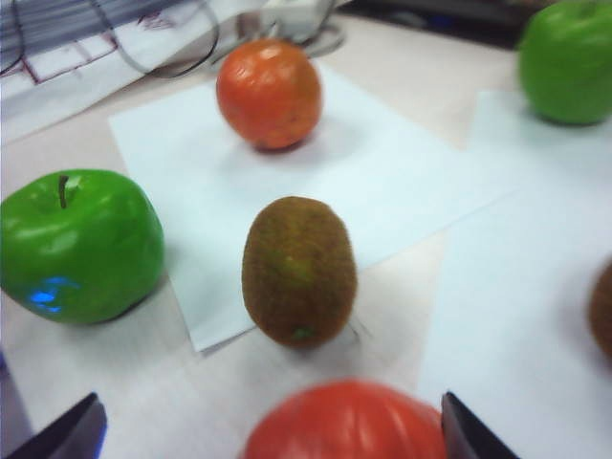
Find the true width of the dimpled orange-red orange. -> Approximately 7.1 centimeters.
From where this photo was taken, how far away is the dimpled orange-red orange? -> Looks like 28.6 centimeters.
